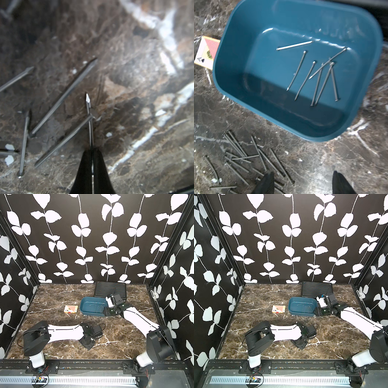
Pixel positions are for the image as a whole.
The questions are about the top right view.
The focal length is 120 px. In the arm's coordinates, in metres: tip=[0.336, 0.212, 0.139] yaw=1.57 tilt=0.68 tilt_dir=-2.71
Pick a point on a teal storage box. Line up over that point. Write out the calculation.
Teal storage box: at (226, 50)
Going straight down, the gripper lands at: (325, 149)
Offset right in the picture ≈ -0.169 m
Offset up in the picture ≈ 0.165 m
Picture right, in the arm's axes = (cos(yaw), sin(yaw)) = (cos(1.57), sin(1.57)) = (0.001, 1.000)
Picture up, in the arm's axes = (-sin(yaw), cos(yaw)) = (-1.000, 0.001)
Move = offset right × picture right + offset up × picture up = -0.169 × (0.001, 1.000) + 0.165 × (-1.000, 0.001) = (-0.165, -0.169) m
Target = tip + move = (0.336, 0.212) + (-0.165, -0.169) = (0.171, 0.043) m
Length of the move = √((-0.165)² + (-0.169)²) = 0.236 m
Lined up already (within 0.02 m)? 0.236 ≥ 0.02, so no
